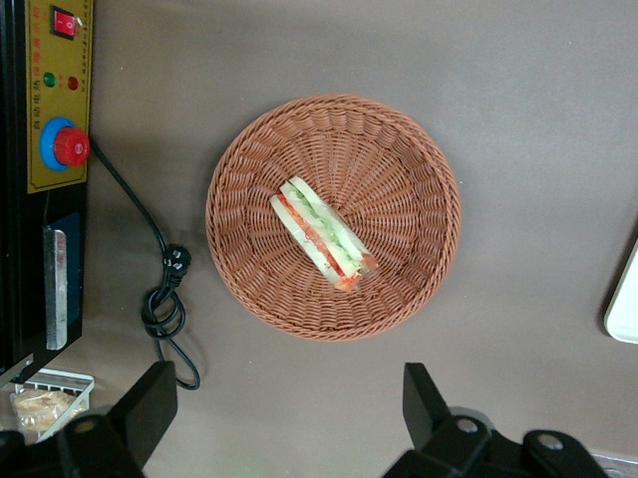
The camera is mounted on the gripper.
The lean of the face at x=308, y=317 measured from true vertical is 32°.
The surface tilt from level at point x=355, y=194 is 1°.
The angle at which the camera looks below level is 73°.
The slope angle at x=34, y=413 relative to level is 4°.
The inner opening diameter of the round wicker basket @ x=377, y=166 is 27.3 cm.
